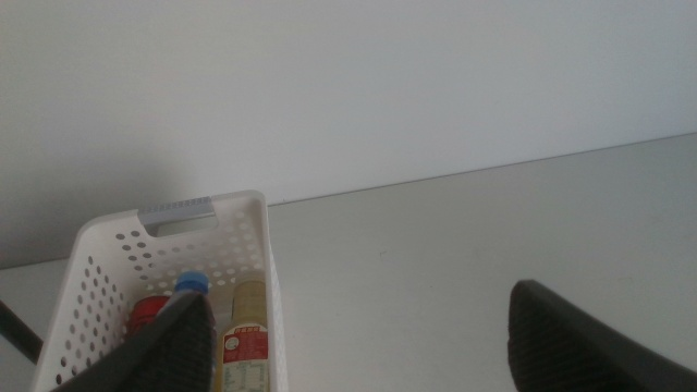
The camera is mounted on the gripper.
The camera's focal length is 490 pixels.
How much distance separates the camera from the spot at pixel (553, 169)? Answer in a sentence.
It's roughly 67.2 cm from the lens.

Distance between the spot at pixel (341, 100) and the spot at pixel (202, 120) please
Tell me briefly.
Close to 16.2 cm.

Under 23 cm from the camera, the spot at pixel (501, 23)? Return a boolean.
False

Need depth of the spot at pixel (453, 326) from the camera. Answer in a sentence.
I'd estimate 52.6 cm.

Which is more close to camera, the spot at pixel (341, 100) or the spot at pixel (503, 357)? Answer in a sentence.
It looks like the spot at pixel (503, 357) is nearer.

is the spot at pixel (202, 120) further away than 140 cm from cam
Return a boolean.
False

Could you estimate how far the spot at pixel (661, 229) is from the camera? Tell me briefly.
Depth: 58.0 cm.

